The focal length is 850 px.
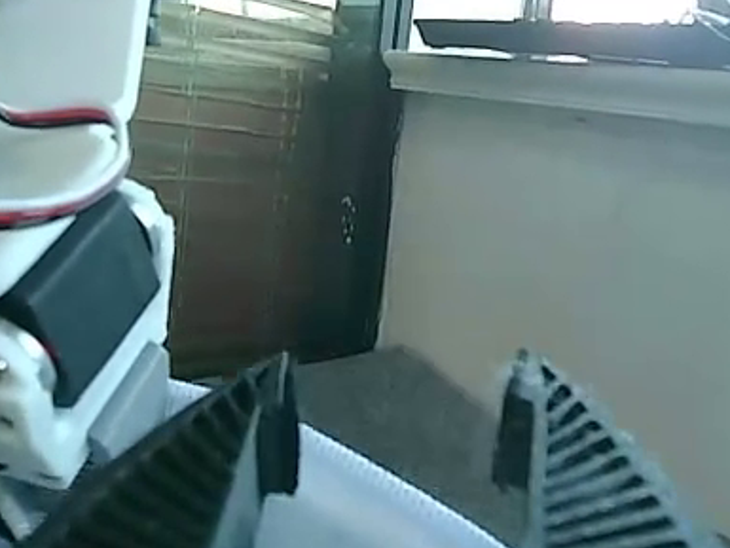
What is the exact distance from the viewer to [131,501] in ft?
0.32

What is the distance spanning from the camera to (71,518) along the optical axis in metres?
0.09

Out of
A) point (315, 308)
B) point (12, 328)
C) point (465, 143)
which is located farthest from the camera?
point (315, 308)

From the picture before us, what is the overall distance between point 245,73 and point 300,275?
0.618ft

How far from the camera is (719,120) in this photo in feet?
1.53

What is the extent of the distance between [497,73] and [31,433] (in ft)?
1.68

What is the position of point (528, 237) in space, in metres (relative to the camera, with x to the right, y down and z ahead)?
(0.119, -0.026, 0.623)

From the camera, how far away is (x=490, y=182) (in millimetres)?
651

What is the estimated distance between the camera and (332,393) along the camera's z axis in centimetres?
66.7

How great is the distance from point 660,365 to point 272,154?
1.212ft

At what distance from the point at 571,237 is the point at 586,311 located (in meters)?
0.05

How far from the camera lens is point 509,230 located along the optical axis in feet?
2.10

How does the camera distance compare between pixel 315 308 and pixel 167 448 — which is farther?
pixel 315 308

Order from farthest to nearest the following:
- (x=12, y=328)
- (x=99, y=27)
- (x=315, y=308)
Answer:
1. (x=315, y=308)
2. (x=99, y=27)
3. (x=12, y=328)

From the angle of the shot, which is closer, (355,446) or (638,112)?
(638,112)

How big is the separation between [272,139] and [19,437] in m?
0.60

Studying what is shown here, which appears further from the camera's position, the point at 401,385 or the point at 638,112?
the point at 401,385

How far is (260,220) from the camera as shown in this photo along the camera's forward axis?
748 mm

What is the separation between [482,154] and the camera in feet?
2.15

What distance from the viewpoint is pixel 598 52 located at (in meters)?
0.52

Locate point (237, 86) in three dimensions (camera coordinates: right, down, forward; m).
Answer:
(-0.107, -0.158, 0.712)

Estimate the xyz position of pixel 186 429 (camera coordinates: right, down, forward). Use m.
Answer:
(-0.022, 0.019, 0.108)

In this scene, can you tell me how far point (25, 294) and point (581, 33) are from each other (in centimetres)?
45.9
